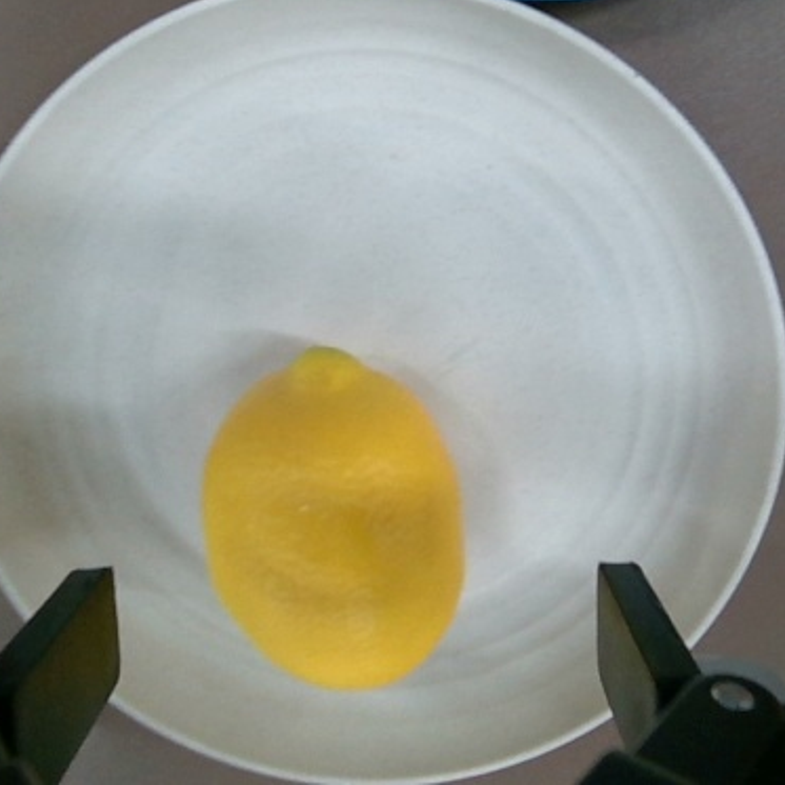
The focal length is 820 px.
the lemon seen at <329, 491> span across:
64 millimeters
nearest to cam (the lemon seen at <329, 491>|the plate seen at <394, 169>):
the lemon
